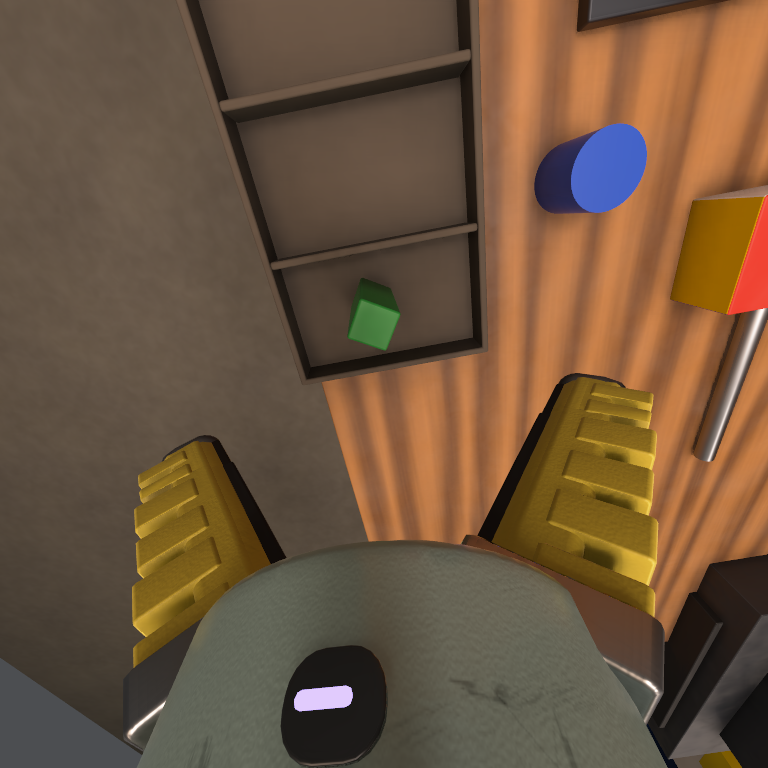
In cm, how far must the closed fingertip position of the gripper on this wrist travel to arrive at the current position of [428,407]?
25.8

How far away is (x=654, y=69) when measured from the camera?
0.804 ft

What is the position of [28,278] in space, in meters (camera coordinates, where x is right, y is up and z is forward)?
(-1.182, 0.351, 1.078)

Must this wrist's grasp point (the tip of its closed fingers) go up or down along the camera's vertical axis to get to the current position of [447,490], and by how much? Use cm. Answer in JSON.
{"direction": "down", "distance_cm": 12.1}

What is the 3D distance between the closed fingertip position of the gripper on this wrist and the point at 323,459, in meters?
1.440

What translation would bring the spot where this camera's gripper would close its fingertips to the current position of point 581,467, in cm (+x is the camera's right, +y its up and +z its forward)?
(4.0, 0.3, -4.8)

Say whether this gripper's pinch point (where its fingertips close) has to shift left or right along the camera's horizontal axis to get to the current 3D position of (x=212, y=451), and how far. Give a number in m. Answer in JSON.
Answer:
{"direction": "left", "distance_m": 0.057}

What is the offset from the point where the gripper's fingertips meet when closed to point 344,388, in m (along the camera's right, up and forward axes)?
(-0.044, 0.015, 0.236)

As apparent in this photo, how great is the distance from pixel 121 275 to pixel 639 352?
141.4 centimetres

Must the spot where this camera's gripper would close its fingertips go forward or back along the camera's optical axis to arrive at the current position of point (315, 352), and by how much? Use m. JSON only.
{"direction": "forward", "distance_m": 0.209}

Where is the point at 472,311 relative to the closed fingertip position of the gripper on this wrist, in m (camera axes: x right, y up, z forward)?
(0.084, 0.090, 0.197)

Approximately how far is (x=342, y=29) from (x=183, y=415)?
1.431m

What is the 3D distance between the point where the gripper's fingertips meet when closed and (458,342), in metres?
0.227

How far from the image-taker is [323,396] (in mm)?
1342

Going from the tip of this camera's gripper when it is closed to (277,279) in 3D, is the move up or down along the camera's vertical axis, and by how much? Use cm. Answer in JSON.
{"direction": "up", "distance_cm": 10.8}

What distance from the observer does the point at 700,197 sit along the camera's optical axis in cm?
28.7

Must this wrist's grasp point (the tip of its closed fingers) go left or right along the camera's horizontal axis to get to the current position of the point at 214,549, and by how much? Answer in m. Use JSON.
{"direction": "left", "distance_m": 0.037}

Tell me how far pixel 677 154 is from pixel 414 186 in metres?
0.222

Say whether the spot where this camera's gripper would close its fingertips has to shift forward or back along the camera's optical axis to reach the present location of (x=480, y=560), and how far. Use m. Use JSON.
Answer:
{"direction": "back", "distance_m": 0.074}

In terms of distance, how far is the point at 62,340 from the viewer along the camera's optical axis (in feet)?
3.863
